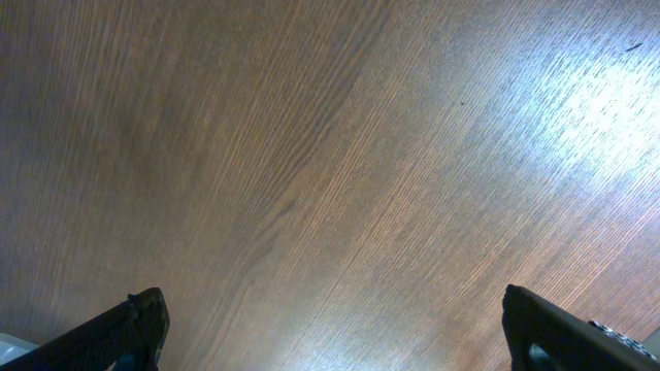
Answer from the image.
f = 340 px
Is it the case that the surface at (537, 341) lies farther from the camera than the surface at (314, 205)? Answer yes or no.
no
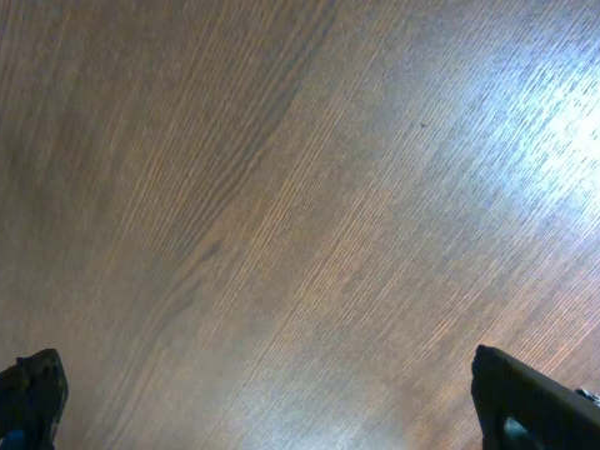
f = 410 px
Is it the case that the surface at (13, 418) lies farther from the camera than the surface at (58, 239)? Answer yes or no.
no
